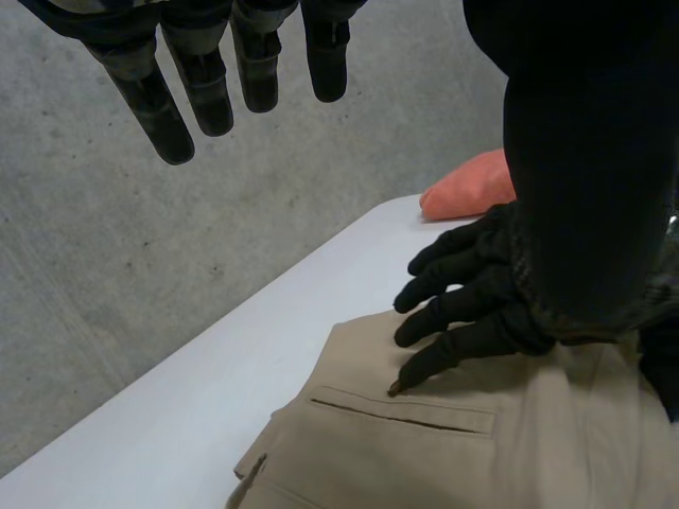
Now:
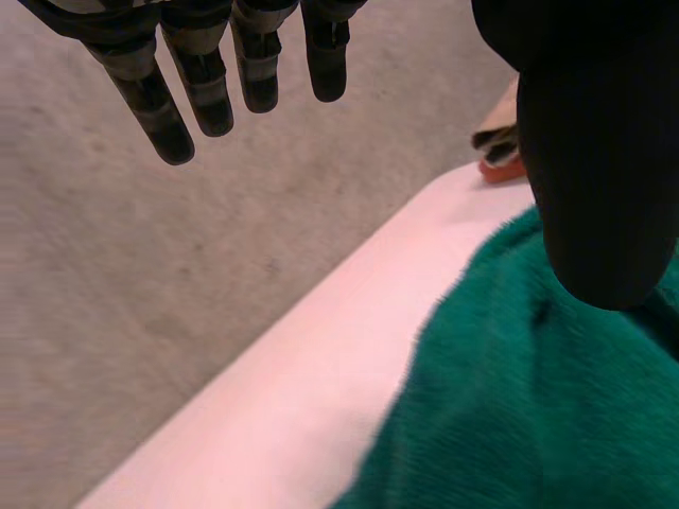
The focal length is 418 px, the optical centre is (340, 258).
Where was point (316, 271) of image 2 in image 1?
[259, 278]
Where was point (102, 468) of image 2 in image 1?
[19, 453]
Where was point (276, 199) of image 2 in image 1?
[229, 206]
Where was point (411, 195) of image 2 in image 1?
[357, 215]
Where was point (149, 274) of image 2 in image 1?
[92, 265]
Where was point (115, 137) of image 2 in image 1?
[74, 126]
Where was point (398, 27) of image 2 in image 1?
[367, 55]
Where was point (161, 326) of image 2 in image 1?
[99, 317]
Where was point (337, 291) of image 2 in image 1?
[276, 301]
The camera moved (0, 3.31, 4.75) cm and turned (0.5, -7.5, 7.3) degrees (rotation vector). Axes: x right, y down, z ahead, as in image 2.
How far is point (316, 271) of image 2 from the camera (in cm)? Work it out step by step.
Match in image 1: (259, 278)
Lens distortion: small
Corrected for the turn = (259, 278) rotated by (-0.5, 7.5, -7.3) degrees = (318, 288)
Parallax in y = 288 − 271 = 17 px
Pixels from centre = 288 − 258 = 30 px
Depth = (focal length × move down − pixels from centre × move ahead) ÷ parallax = (418 × 3.31 − 30 × 4.75) ÷ 17 = (1383.58 − 142.5) ÷ 17 = 1241.08 ÷ 17 = 73.0 cm
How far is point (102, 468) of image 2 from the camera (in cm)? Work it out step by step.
Match in image 1: (19, 453)
Lens distortion: small
Corrected for the turn = (19, 453) rotated by (-0.5, 7.5, -7.3) degrees = (122, 474)
Parallax in x = 122 − 102 = 20 px
Pixels from centre = 122 − 340 = -218 px
Depth = (focal length × move right − pixels from centre × move ahead) ÷ parallax = (418 × 0 − (-218) × 4.75) ÷ 20 = (0 − (-1035.5)) ÷ 20 = 1035.5 ÷ 20 = 51.8 cm
